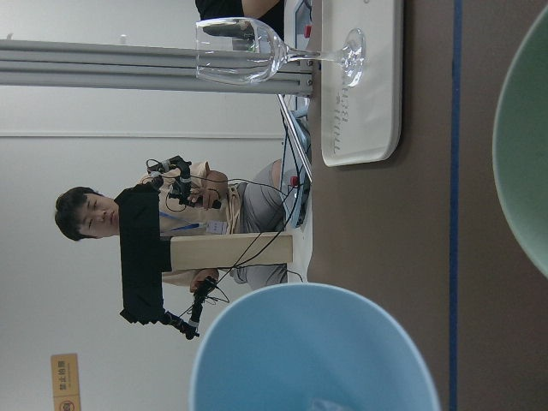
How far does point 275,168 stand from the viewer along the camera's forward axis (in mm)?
1438

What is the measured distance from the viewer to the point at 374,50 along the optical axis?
0.44 m

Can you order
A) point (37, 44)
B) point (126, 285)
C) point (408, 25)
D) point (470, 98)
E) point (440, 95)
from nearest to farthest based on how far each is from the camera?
point (470, 98), point (440, 95), point (408, 25), point (37, 44), point (126, 285)

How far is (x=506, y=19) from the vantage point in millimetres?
258

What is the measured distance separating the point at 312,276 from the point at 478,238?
1.435 feet

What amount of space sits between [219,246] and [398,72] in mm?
974

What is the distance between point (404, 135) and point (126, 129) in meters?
2.32

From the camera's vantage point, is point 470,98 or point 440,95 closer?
point 470,98

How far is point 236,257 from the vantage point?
128.1 centimetres

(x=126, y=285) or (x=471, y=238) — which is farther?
(x=126, y=285)

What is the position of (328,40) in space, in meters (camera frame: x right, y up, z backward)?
(0.078, 0.243, -0.579)

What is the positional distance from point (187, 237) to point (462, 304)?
1079mm

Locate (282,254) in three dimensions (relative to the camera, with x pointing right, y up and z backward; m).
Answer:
(0.025, -0.153, -1.294)

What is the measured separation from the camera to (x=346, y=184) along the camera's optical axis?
1.774 ft

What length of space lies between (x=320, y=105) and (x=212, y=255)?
2.517ft

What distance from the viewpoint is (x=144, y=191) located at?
48.11 inches

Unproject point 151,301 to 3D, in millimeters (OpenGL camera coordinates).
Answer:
(-380, -292, -1238)

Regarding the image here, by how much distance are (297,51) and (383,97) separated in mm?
126

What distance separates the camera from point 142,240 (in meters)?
1.22

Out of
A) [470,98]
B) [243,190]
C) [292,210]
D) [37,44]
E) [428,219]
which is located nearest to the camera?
[470,98]

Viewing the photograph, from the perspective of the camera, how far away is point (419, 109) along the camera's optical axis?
1.179ft

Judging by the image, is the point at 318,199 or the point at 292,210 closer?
the point at 318,199

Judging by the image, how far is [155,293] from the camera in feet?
4.06
